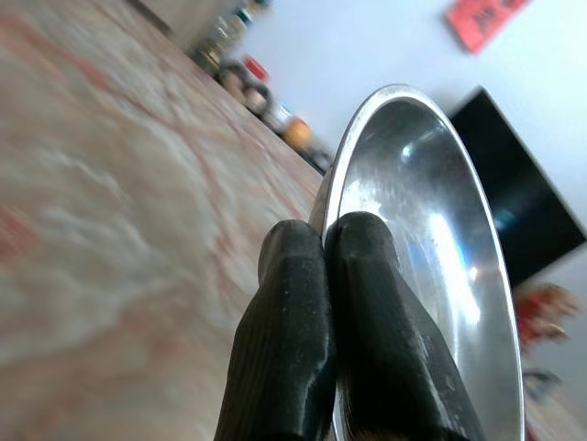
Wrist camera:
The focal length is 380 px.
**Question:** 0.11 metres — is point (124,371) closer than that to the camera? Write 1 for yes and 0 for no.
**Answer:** 0

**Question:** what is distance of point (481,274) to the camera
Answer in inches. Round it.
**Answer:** 9 inches

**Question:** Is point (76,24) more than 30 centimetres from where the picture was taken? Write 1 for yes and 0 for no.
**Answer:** 1

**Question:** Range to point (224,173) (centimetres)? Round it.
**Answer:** 52 centimetres

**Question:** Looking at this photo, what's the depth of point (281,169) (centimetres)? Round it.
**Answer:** 72 centimetres

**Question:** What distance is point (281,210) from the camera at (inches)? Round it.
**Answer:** 23 inches

